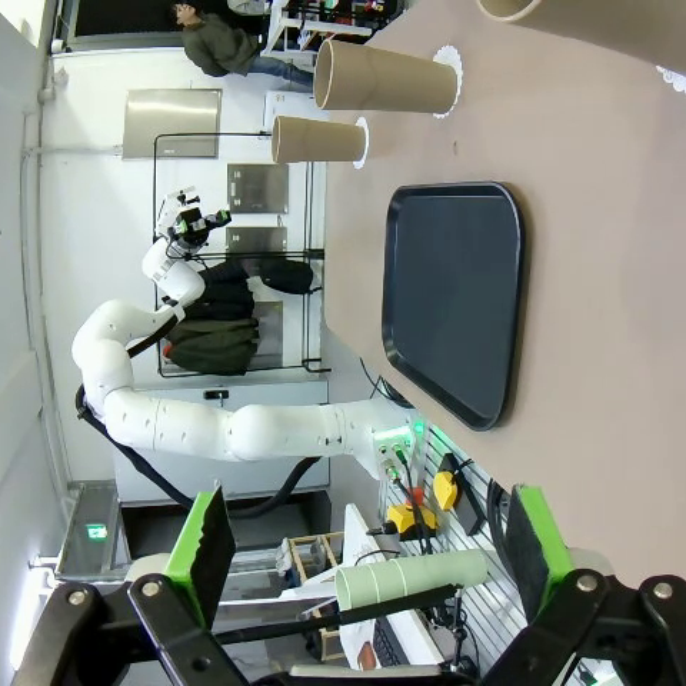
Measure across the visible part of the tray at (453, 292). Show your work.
Physical size ≈ 26.5 cm
Edges: (447, 408), (458, 183)
Apparent size = √((458 - 447)² + (408 - 183)²) = 225 px
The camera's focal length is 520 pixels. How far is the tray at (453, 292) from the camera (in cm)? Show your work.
Depth = focal length · physical size / apparent size = 520 · 26.5 / 225 = 61.2 cm
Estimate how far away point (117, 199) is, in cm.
383.3
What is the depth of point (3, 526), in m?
2.65
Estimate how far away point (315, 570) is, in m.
3.42
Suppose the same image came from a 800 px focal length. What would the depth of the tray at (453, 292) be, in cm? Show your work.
Depth = focal length · physical size / apparent size = 800 · 26.5 / 225 = 94.2 cm
